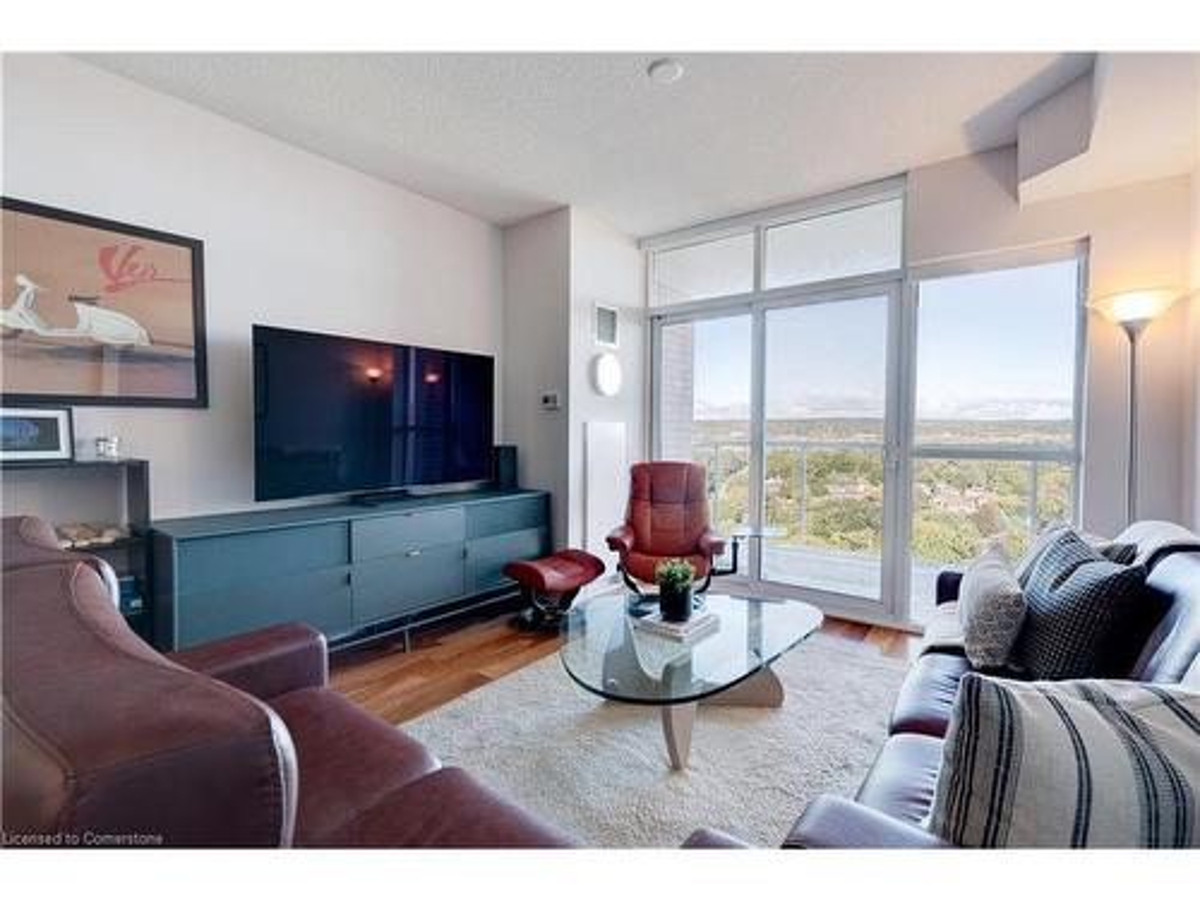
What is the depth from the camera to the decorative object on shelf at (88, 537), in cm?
210.5
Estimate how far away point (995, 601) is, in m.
1.579
